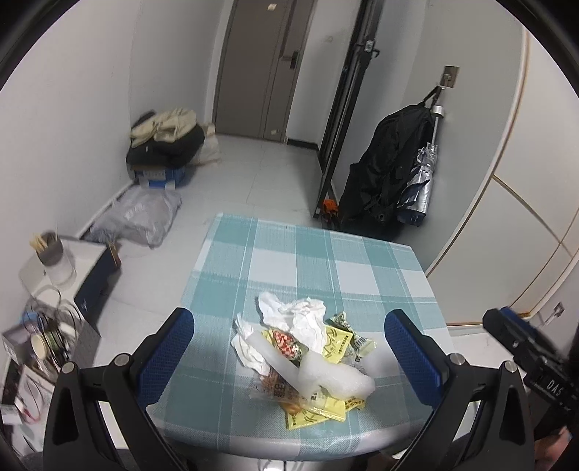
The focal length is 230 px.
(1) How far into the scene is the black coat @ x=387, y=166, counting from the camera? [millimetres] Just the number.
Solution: 508
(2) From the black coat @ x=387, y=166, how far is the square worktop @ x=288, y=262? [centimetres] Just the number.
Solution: 35.8
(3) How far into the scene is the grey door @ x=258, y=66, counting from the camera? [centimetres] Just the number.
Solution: 182.0
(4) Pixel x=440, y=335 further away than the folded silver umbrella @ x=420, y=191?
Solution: no
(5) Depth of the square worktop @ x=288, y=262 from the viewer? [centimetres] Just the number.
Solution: 36.2
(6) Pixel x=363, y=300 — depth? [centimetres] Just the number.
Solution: 33.2
